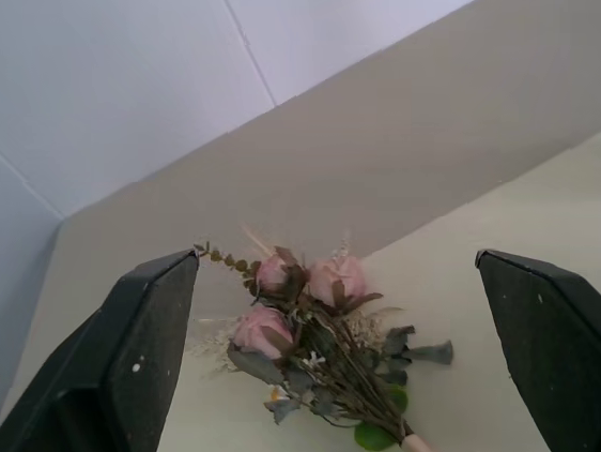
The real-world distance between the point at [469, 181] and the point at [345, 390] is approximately 23.7 centimeters.
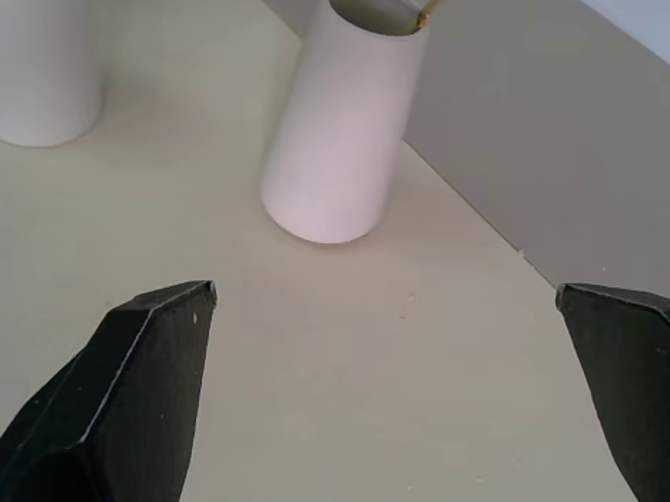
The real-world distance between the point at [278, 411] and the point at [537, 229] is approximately 25.9 centimeters.
